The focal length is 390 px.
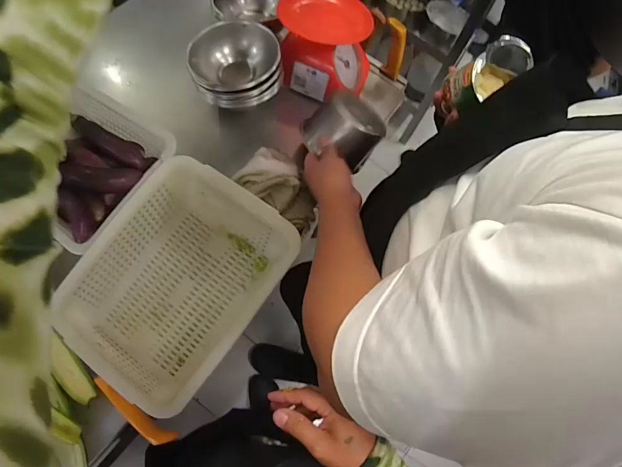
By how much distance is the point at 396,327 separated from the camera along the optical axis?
0.22 m

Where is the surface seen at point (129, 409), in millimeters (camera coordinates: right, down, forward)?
(-238, 241, 443)

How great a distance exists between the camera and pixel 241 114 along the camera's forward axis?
2.324ft

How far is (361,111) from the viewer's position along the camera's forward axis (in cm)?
59.2

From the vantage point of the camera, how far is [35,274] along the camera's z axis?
12.2 centimetres

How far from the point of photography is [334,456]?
349 millimetres

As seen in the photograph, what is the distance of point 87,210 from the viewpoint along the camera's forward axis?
1.660 feet

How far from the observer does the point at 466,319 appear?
0.17 m

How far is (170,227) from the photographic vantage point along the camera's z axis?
1.943 feet

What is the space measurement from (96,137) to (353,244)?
0.47 meters

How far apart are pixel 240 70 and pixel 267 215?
295 millimetres

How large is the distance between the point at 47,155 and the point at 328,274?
0.32m

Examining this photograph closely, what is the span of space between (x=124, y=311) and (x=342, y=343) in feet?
1.35

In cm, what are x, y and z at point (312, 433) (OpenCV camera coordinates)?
(0.7, 20.3, 35.9)

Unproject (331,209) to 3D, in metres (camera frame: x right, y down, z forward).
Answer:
(0.027, -0.030, 0.490)

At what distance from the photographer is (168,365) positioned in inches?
20.47
